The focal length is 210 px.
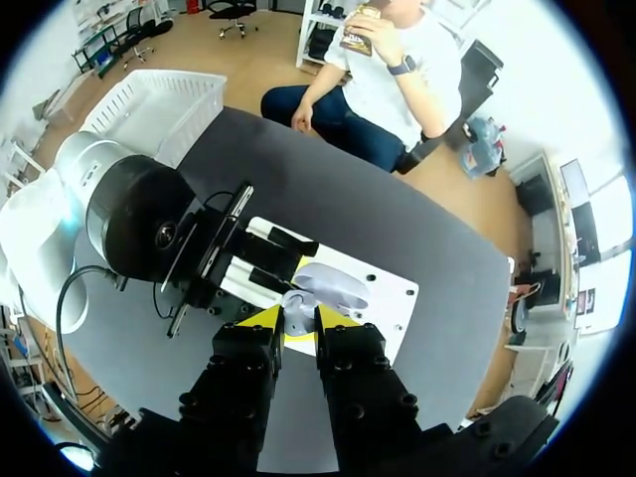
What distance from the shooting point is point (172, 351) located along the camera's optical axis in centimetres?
23.8

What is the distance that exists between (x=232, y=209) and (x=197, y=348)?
23.9 centimetres

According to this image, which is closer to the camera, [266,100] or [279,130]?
[279,130]

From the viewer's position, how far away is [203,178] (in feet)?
1.037

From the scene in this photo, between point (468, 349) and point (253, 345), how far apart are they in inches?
19.66

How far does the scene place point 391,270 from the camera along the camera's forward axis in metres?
0.325

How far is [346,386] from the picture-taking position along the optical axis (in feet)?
0.182

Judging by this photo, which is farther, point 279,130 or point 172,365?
point 279,130

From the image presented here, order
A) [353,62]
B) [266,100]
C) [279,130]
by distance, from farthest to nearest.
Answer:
[266,100], [353,62], [279,130]

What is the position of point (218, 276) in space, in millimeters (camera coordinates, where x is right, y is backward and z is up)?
(-127, -281, -65)

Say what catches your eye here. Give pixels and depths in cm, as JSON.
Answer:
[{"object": "earbud", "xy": [293, 300], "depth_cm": 11.8}, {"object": "case", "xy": [333, 283], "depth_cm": 12.0}]

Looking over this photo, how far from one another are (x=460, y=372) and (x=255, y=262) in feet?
1.642

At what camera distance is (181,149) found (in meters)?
0.299

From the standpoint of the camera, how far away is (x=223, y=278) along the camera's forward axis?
0.280 metres

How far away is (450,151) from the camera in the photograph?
1493mm

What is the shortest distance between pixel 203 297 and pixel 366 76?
769mm

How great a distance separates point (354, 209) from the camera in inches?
13.49

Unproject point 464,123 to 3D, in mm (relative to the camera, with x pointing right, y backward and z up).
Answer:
(1432, -1313, 980)
